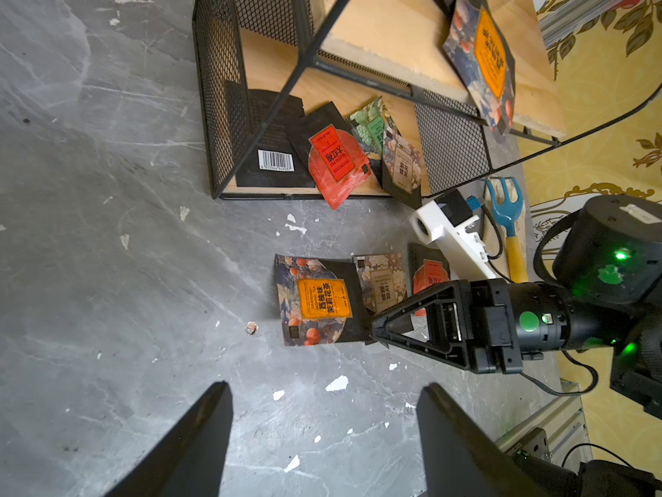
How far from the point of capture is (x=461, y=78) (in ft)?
0.529

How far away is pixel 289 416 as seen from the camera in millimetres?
243

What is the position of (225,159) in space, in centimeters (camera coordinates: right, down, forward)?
(-8.3, -6.5, 21.2)

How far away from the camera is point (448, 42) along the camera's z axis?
5.87 inches

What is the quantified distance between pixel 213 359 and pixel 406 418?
0.755ft

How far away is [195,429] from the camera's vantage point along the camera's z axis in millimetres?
71

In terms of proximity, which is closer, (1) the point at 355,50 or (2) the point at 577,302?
(1) the point at 355,50

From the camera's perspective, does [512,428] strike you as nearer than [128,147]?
No

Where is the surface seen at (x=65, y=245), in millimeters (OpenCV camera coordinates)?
(-172, -2, 173)

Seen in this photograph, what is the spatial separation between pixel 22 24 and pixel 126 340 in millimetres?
211

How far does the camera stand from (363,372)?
0.298m

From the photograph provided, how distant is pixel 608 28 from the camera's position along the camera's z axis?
58.5 cm

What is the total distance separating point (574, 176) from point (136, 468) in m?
0.837

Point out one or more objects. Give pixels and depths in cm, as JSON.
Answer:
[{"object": "floral tea bag", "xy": [401, 166], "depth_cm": 35.4}, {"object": "round-red tea bag", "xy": [335, 166], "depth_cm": 29.0}, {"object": "barcode-backed tea bag", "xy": [273, 142], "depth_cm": 25.4}, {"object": "beige tea bag", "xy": [384, 283], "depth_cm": 32.9}, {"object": "green tea bag", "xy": [371, 127], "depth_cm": 33.1}, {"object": "red tea bag", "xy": [431, 275], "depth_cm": 37.9}]

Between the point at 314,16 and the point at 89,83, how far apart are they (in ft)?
0.634

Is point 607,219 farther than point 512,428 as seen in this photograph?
No

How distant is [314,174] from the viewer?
0.903 ft

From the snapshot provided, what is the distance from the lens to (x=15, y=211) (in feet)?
0.530
